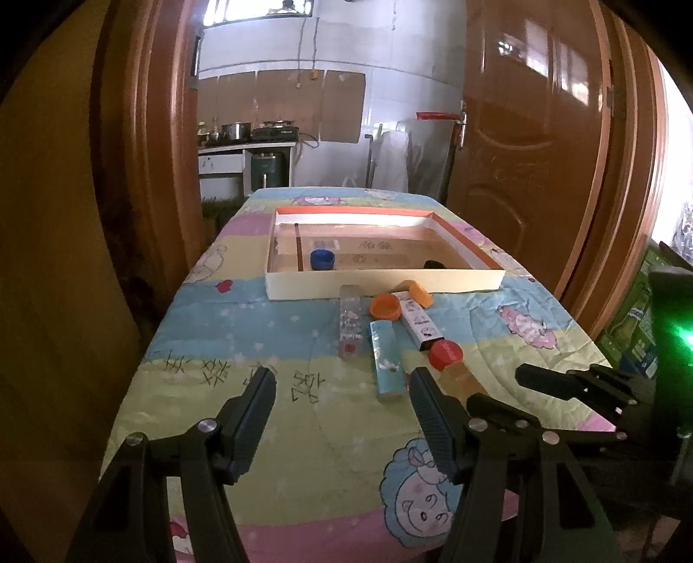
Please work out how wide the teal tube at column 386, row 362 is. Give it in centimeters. 2.1 centimeters
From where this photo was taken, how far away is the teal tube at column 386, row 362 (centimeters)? 20.2 centimeters
